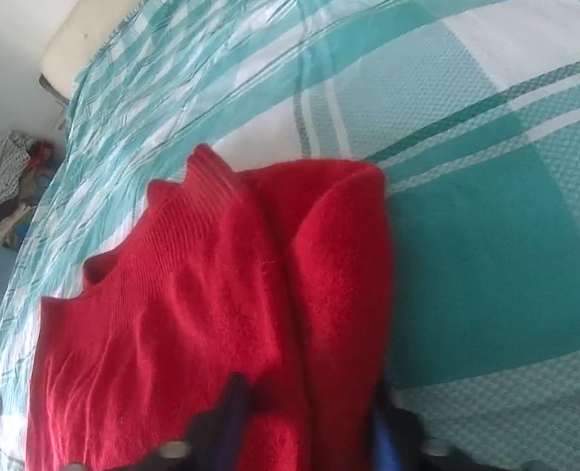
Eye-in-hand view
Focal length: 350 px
(1) Is the spot at [211, 119] nearer to the camera than the spot at [114, 25], or the other way round? Tell me briefly.
Solution: The spot at [211, 119], I think.
(2) Could you check if the spot at [356, 219] is closer to the camera than 19 centimeters? True or false?
Solution: True
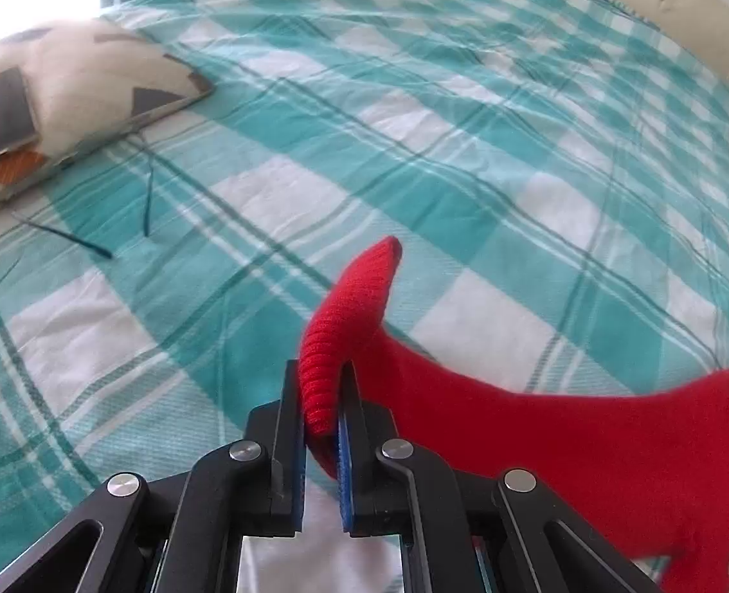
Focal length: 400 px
(3) Is the spot at [407, 287] nearer to the camera than the spot at [358, 141], or the other way round? Tell me briefly.
Solution: The spot at [407, 287], I think.
(4) Could you check if the spot at [650, 200] is closer to the camera than 20 centimeters? True or false?
Solution: False
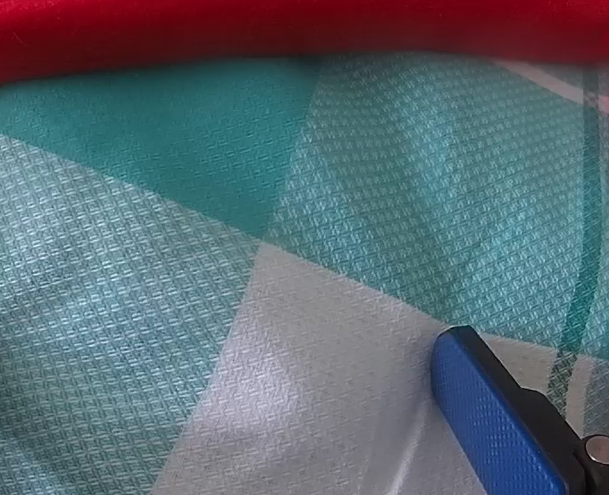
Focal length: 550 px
(5) Is the spot at [158, 177] nearer to the camera than the spot at [374, 47], or the other way round? Tell me briefly.
Solution: The spot at [158, 177], I think.
(6) Could you check if the spot at [207, 29] is closer to the camera than 5 centimeters? True or false?
Solution: False
